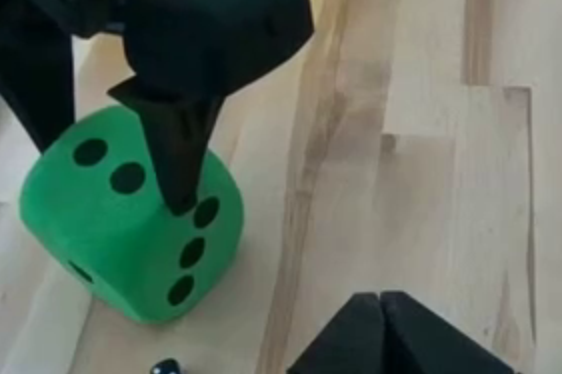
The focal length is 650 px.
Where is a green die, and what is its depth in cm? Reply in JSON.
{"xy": [149, 257], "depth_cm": 28.9}
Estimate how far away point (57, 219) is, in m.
0.284
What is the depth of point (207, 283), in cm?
33.4
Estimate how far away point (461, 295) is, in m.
0.325
